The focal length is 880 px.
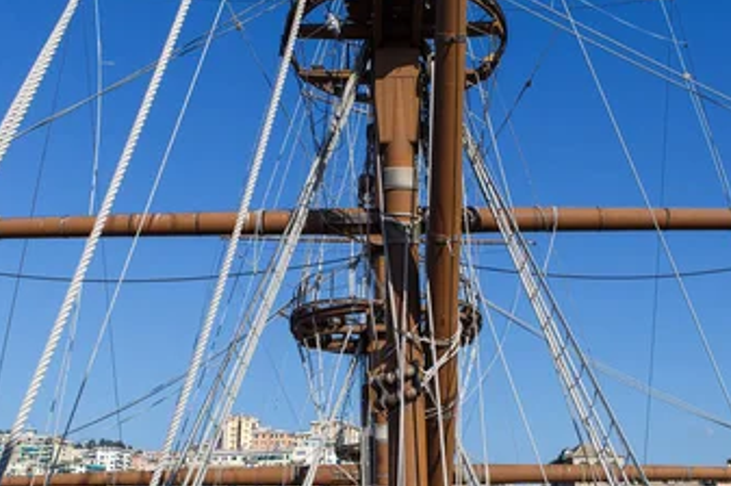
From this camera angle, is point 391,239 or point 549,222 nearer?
point 391,239

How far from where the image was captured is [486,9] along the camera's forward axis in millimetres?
10463

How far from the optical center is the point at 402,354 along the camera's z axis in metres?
8.70

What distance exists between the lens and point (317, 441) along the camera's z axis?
1266 centimetres

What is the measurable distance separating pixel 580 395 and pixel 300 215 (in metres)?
3.99

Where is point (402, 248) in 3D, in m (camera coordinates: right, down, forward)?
(0.40, 0.06, 9.45)

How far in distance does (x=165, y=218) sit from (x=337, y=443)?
880 centimetres

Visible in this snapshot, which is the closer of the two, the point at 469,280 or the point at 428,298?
the point at 428,298

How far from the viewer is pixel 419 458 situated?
28.9 feet

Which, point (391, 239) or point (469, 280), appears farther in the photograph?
point (469, 280)

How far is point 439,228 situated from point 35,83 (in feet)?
13.5

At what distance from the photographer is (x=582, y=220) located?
15.5 meters

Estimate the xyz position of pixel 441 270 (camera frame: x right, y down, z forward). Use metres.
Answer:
(0.73, 0.25, 8.36)

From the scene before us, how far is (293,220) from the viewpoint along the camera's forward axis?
1121 centimetres

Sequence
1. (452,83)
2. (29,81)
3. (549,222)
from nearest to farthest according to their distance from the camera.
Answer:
(29,81), (452,83), (549,222)

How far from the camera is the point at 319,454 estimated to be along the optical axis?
39.2 feet

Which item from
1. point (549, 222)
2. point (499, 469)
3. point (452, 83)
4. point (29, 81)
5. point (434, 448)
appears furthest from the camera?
point (499, 469)

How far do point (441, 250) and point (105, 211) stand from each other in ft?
11.8

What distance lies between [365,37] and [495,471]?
17.5 m

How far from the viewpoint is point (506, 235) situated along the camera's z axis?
10781 mm

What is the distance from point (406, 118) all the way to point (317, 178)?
8.20 feet

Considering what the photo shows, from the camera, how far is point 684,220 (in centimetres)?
1530

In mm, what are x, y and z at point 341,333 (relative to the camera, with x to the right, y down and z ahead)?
(-469, 1809, 17861)
